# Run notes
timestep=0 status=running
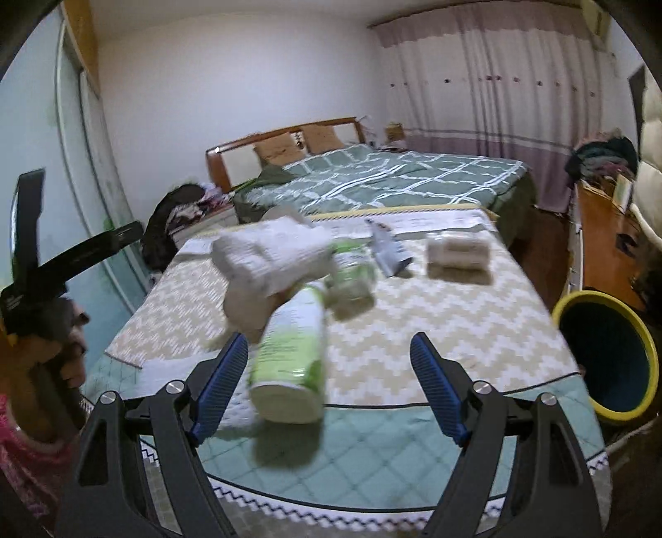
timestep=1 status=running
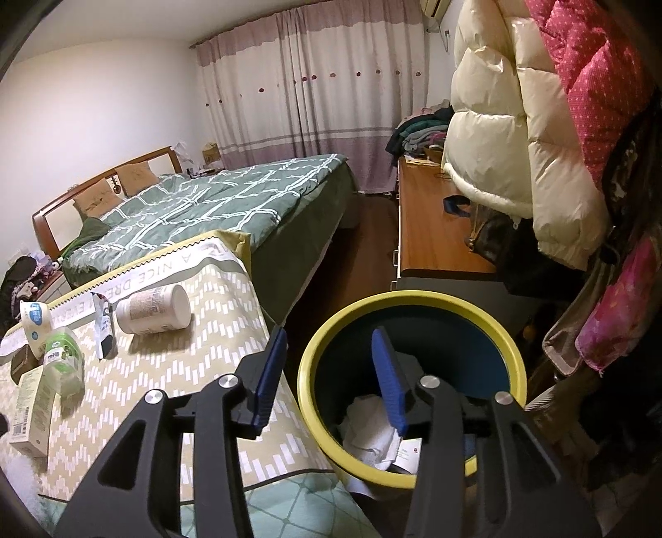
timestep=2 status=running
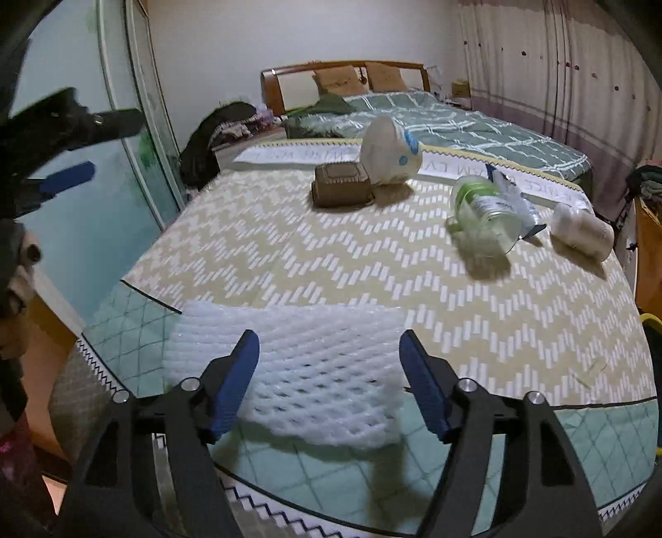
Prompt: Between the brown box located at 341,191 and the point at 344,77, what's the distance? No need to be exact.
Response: 8 ft

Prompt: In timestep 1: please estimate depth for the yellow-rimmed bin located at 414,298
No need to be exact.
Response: 1 ft

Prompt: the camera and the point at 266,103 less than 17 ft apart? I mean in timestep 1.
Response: yep

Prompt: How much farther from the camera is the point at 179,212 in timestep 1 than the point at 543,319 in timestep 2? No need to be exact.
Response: 4 ft

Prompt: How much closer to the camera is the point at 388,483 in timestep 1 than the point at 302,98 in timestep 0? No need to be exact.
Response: 7 ft

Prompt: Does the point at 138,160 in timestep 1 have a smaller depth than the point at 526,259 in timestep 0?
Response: nope

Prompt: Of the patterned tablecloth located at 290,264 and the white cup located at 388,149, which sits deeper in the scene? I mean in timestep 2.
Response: the white cup

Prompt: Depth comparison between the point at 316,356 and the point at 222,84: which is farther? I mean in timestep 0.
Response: the point at 222,84

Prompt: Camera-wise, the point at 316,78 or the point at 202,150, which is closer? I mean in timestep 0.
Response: the point at 202,150

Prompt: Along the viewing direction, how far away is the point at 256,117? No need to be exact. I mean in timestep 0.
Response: 7 ft

